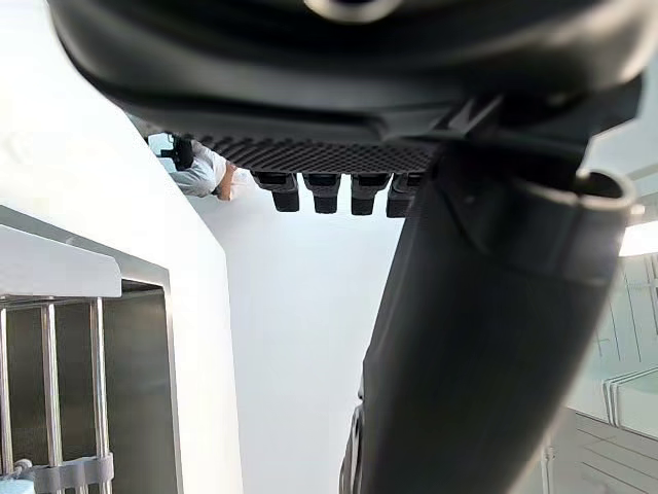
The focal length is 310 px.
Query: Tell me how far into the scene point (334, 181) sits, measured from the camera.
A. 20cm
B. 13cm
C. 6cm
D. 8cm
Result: B
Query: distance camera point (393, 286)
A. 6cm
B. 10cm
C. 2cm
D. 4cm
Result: A
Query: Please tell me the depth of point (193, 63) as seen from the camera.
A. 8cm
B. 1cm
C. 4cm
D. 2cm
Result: C
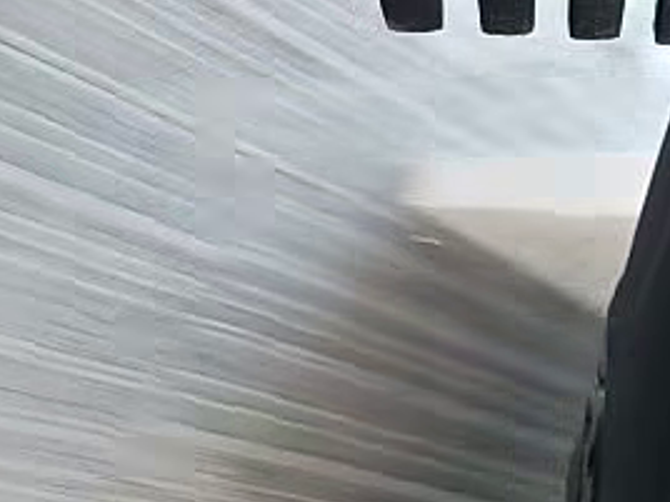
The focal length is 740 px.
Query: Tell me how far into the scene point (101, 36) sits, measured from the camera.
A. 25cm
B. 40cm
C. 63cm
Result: C
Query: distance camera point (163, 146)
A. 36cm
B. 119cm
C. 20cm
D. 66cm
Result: D
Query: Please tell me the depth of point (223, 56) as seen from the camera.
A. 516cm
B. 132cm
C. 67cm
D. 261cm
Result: C
